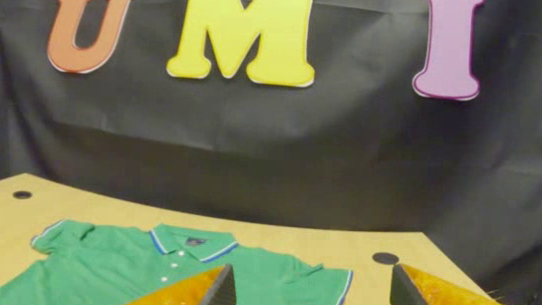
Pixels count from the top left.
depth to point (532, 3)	52.1 cm.
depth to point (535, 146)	57.3 cm.
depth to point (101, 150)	76.5 cm.
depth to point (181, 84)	71.6 cm.
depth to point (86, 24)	73.2 cm.
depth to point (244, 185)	74.0 cm.
